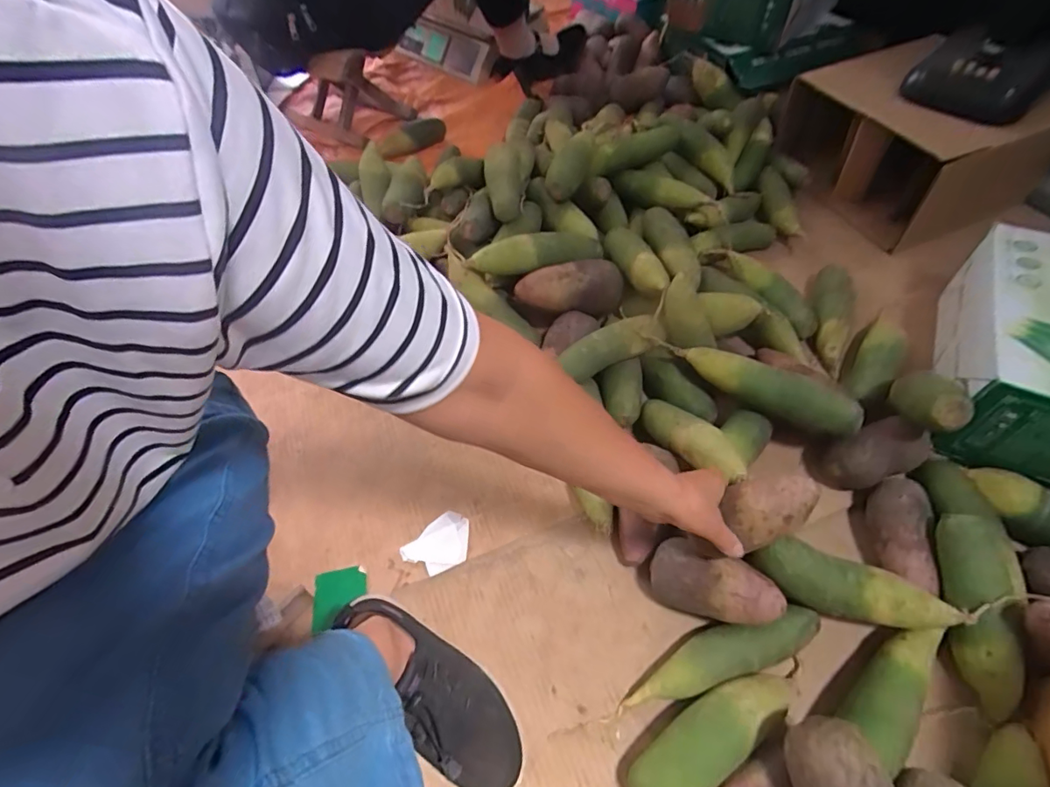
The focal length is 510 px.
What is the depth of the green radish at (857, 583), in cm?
52.4
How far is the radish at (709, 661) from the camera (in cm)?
53.5
